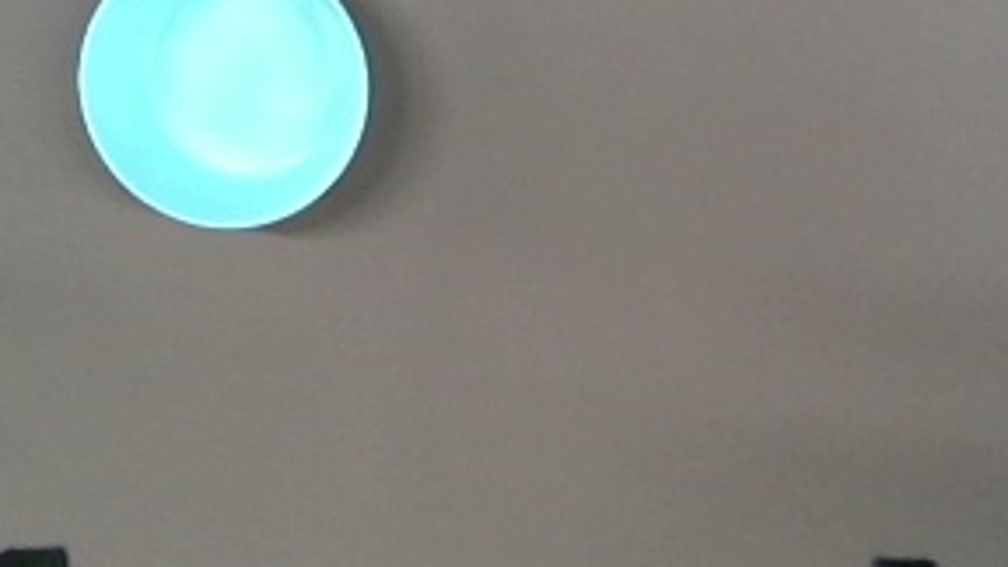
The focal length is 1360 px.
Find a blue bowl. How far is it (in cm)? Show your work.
Location: (229, 82)
Endpoints: (78, 85), (369, 85)
Span in the image = 369 - 78 = 291 px
Real span ~ 12.1 cm
Depth = focal length * real span / span in the image = 1360 * 12.1 / 291 = 56.5 cm
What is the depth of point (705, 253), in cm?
60.3
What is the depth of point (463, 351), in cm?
61.1
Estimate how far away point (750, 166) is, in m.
0.60
